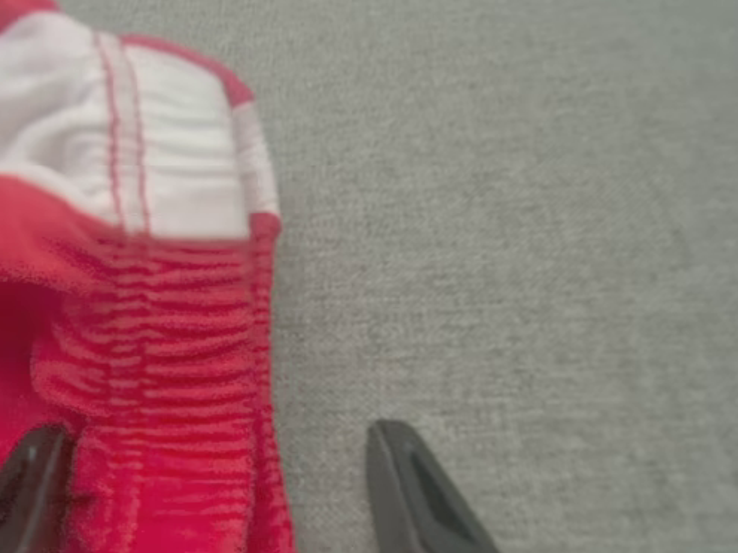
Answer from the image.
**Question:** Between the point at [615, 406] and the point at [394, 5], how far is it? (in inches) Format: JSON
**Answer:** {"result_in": 5}

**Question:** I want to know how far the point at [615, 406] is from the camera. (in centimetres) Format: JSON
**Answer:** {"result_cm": 10}

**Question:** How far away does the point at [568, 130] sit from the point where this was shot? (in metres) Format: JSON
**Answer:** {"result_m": 0.15}

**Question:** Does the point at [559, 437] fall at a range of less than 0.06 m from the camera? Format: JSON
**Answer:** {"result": false}

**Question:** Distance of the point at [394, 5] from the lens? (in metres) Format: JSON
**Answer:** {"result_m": 0.19}

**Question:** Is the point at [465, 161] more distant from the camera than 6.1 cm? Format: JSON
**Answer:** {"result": true}

